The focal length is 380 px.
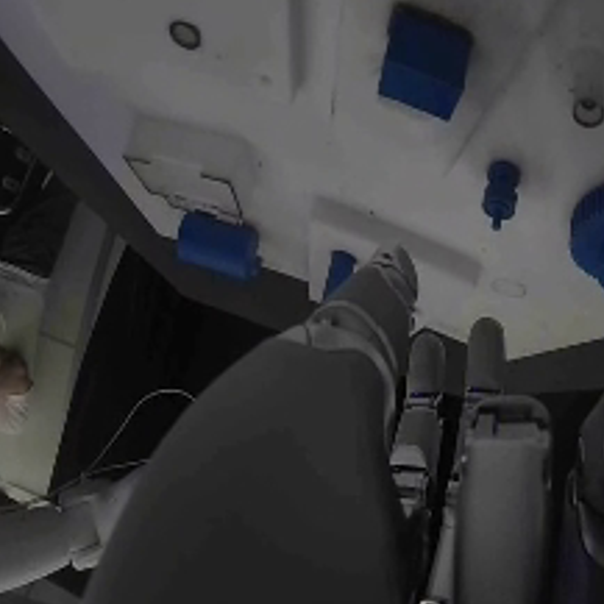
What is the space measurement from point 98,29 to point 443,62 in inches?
5.27

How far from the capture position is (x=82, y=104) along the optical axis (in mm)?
206

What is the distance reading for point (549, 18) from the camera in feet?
0.264

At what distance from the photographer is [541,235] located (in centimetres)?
16.1

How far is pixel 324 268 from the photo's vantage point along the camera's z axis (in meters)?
0.280

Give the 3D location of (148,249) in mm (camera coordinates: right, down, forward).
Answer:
(-206, -61, 493)

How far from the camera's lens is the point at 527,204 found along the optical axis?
14.9cm

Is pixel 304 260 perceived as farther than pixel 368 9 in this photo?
Yes

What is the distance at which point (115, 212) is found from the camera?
399 mm

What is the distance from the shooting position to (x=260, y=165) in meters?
0.214

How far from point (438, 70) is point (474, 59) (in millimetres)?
18

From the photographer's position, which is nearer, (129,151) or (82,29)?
(82,29)

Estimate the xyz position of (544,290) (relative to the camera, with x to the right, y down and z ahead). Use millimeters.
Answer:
(146, -11, 201)

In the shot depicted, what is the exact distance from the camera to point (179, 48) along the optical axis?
13.6 centimetres

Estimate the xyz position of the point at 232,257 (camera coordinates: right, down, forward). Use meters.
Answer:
(-0.053, -0.028, 0.287)

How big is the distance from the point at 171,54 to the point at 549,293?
8.80 inches

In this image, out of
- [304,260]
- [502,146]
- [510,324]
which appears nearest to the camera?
[502,146]

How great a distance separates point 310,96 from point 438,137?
54mm

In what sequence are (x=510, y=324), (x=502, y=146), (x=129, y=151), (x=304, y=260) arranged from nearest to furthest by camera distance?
(x=502, y=146) → (x=129, y=151) → (x=510, y=324) → (x=304, y=260)

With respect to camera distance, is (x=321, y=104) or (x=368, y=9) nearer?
(x=368, y=9)

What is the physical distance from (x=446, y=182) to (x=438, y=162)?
25mm

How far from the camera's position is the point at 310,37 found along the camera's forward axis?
125mm

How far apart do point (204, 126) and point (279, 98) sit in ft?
0.215
